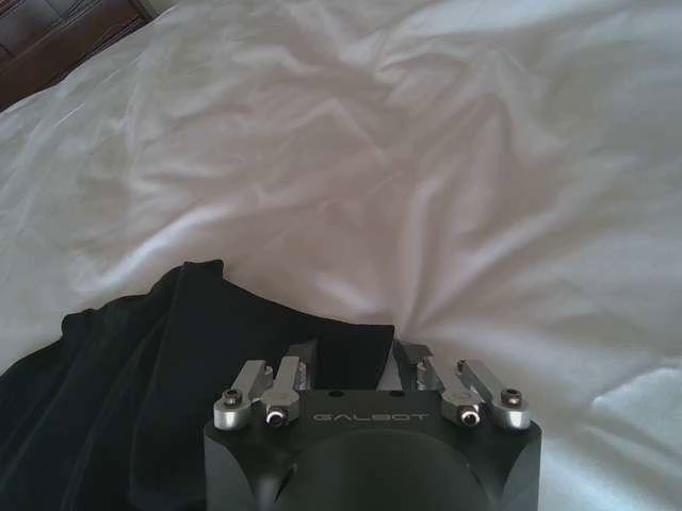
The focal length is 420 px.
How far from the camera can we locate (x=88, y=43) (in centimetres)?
239.9

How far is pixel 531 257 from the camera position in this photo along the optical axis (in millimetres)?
221

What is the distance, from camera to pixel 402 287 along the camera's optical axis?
0.792ft

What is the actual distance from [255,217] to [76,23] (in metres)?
2.750

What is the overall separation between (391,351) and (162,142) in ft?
1.414

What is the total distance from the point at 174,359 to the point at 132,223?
230mm

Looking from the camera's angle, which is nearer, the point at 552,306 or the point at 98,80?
the point at 552,306

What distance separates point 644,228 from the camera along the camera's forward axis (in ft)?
0.716

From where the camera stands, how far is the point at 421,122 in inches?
12.64

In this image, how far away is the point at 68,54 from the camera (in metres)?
2.402

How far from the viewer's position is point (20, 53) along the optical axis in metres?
2.328

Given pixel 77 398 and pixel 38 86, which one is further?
pixel 38 86

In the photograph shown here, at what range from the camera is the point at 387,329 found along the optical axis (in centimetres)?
23.1

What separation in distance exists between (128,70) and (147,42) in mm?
206

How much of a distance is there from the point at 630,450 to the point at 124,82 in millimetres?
927

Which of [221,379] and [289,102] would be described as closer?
[221,379]

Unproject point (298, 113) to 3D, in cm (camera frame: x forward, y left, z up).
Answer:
(41.8, 3.8, 14.5)

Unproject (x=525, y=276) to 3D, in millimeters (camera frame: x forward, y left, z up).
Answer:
(216, -99, -10)

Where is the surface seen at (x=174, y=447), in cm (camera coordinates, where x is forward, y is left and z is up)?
(23.0, 9.0, -10.6)

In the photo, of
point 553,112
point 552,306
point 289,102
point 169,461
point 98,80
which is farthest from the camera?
point 98,80

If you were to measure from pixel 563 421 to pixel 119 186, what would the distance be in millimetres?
506

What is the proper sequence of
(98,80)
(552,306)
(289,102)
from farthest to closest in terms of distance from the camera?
(98,80) → (289,102) → (552,306)

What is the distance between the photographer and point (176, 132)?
1.695 ft
